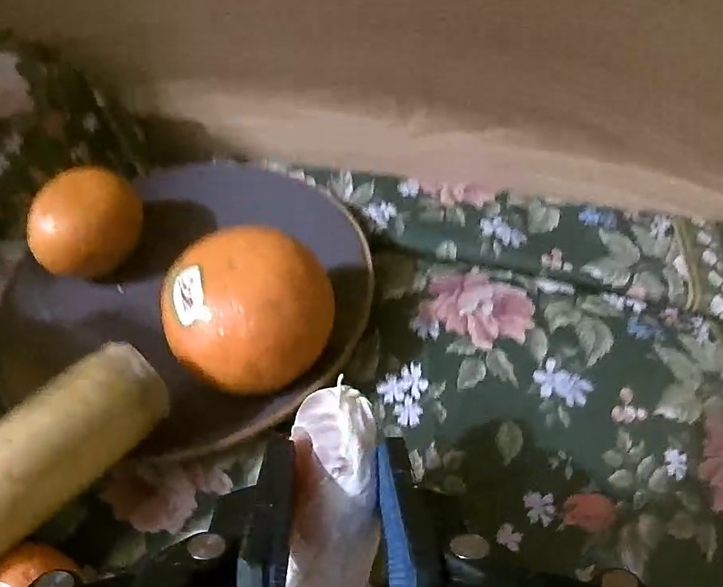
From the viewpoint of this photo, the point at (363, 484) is 4.2 in away.
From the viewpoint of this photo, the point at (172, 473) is 6.6 in away.
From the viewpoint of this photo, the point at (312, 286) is 6.9 in away.
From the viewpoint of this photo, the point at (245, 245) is 6.8 in away.
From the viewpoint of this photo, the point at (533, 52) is 9.8 in away.
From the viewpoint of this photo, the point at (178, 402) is 7.1 in away.
